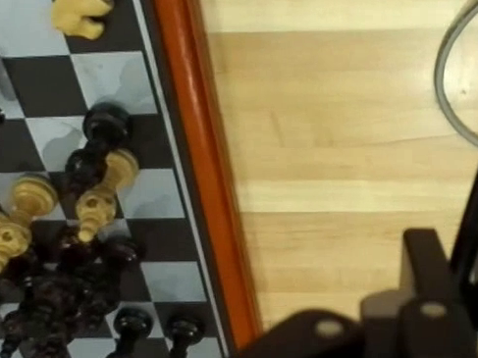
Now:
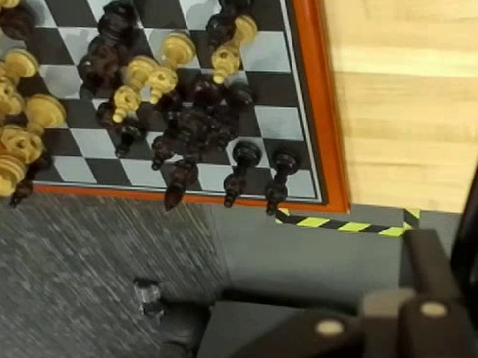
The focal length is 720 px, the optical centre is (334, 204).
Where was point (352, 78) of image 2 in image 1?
[265, 221]
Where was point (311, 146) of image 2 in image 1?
[217, 308]
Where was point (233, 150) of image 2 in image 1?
[115, 319]
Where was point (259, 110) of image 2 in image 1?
[147, 267]
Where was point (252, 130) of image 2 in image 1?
[139, 294]
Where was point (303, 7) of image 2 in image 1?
[198, 135]
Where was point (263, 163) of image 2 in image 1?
[156, 332]
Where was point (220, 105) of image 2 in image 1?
[94, 264]
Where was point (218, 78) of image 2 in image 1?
[85, 234]
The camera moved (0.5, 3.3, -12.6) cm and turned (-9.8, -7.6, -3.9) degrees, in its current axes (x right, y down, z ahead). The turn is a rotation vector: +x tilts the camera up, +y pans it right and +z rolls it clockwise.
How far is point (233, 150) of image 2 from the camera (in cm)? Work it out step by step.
Same point in image 1: (115, 319)
Lens distortion: small
Corrected for the turn = (115, 319) rotated by (9.8, 7.6, 3.9) degrees = (215, 182)
Parallax in y = 182 - 150 = 32 px
Pixels from centre = 182 - 204 = -22 px
Depth = (focal length * move down - pixels from centre * move ahead) / parallax = (720 * 3.3 - (-22) * (-12.6)) / 32 = (2376 - 277.2) / 32 = 2098.8 / 32 = 65.6 cm
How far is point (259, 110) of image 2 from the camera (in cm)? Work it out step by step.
Same point in image 1: (147, 267)
Lens distortion: small
Corrected for the turn = (147, 267) rotated by (9.8, 7.6, 3.9) degrees = (247, 134)
Parallax in y = 134 - 110 = 24 px
Pixels from centre = 134 - 204 = -70 px
Depth = (focal length * move down - pixels from centre * move ahead) / parallax = (720 * 3.3 - (-70) * (-12.6)) / 24 = (2376 - 882) / 24 = 1494 / 24 = 62.2 cm
